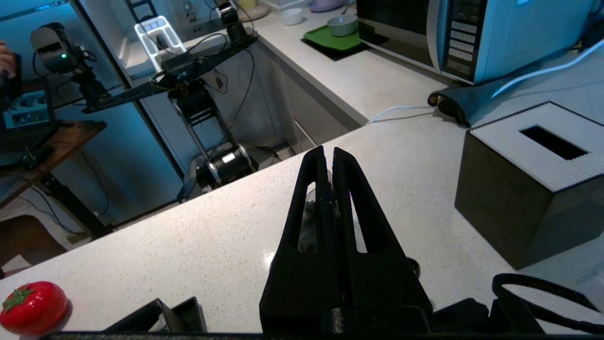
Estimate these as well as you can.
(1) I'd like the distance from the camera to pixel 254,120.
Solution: About 187 centimeters
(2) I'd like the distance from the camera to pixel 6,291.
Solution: About 57 centimeters
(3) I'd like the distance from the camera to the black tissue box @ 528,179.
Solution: About 33 centimeters
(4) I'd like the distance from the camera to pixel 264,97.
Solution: About 180 centimeters
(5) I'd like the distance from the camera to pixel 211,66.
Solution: About 135 centimeters
